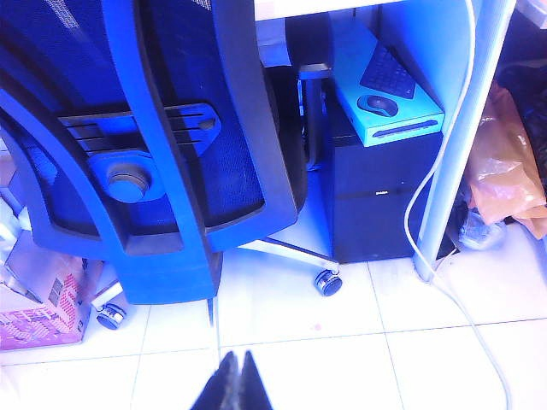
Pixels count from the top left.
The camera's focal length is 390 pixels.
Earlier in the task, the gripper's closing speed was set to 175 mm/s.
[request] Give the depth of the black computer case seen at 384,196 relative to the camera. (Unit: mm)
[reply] Its depth is about 917 millimetres.
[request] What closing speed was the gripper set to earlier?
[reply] The gripper's closing speed was set to 175 mm/s.
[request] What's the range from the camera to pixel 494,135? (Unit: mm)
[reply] Approximately 932 millimetres.
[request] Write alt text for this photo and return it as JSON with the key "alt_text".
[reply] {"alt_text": "An office chair with a mesh back on a tiled floor, beside a desk with a computer mouse resting on a box underneath."}
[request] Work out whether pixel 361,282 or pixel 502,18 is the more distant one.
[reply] Pixel 361,282.
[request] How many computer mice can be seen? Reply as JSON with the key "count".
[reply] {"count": 1}
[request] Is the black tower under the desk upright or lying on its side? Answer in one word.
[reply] Upright
